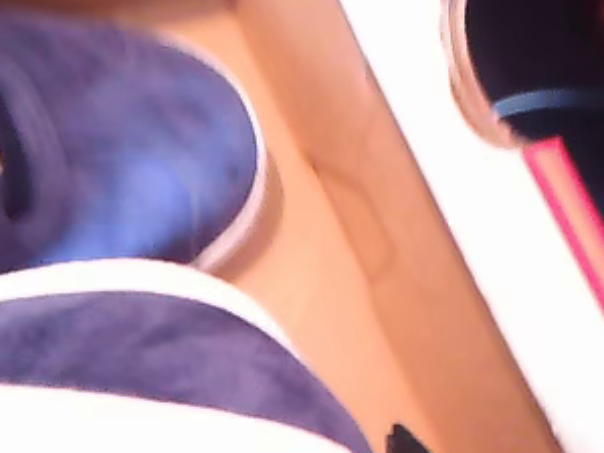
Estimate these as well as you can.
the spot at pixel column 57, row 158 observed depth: 0.22 m.
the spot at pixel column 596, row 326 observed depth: 0.19 m.
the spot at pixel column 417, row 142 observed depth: 0.23 m.
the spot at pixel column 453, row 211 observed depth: 0.23 m.
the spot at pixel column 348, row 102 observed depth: 0.26 m.
